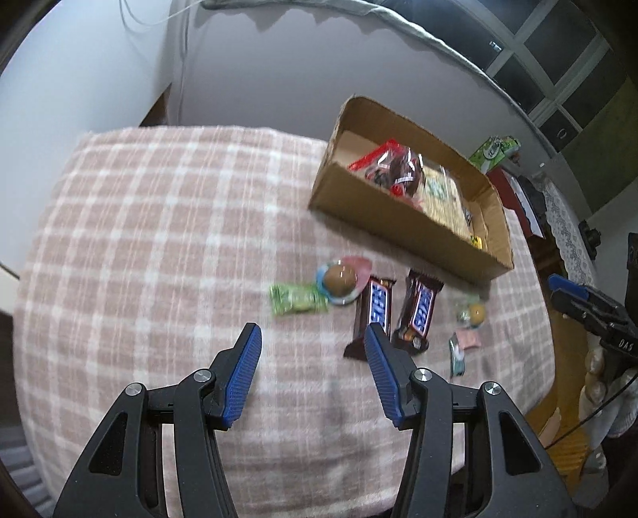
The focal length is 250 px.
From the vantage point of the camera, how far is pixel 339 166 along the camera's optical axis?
0.185 metres

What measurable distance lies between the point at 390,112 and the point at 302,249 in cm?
22.7

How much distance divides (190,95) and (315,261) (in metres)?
0.679

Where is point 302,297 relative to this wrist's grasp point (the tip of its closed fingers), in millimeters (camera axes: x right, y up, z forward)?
(-9, 9, 67)

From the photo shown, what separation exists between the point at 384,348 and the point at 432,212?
0.199m

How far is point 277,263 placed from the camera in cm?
20.7

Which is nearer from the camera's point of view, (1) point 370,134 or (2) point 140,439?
(2) point 140,439

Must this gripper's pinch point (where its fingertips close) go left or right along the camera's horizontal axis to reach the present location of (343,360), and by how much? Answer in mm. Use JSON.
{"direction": "right", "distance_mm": 24}

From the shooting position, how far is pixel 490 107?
1.844 feet

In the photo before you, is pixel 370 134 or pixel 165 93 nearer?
pixel 370 134

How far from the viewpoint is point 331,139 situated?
0.649 ft

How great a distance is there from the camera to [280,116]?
650 millimetres

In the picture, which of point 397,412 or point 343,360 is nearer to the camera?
point 397,412

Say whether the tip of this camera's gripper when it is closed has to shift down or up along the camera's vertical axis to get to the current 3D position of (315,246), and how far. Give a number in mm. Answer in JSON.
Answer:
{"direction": "up", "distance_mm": 51}

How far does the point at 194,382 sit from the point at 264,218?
17.1cm

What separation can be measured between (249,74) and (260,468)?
0.772 metres

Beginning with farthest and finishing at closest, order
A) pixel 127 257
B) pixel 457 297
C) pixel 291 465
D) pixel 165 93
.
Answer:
pixel 165 93
pixel 457 297
pixel 127 257
pixel 291 465

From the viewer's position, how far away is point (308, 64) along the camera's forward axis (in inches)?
19.30

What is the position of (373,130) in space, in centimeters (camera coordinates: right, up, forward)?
(8.3, 18.7, 30.0)

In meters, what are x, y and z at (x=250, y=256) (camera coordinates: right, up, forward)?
(-0.053, 0.007, 0.201)

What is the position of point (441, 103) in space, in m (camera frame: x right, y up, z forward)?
(0.415, 0.525, 0.592)

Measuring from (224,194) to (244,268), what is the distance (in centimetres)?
7.8

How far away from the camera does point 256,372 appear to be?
0.537 ft

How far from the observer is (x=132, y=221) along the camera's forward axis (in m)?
0.176

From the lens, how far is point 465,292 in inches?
10.58

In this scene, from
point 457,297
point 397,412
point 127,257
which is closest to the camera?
point 397,412

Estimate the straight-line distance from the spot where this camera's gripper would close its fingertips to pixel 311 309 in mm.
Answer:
68
